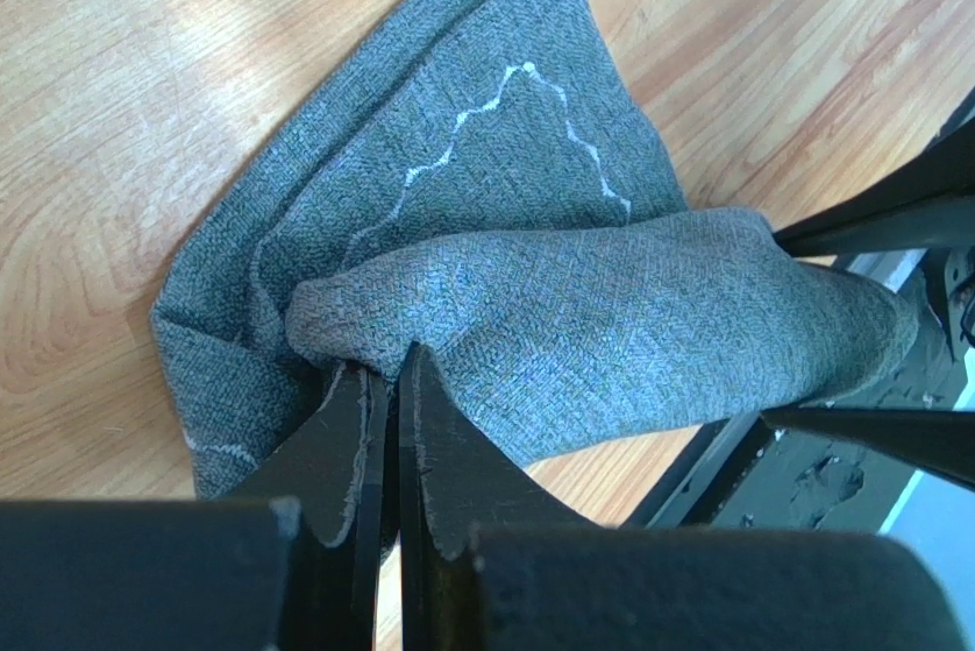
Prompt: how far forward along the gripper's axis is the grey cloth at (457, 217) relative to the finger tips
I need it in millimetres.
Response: about 51 mm

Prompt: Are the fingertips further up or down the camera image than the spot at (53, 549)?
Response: up

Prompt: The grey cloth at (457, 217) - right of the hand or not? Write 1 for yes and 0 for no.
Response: 1

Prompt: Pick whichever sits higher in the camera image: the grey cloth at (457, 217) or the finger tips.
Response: the grey cloth at (457, 217)

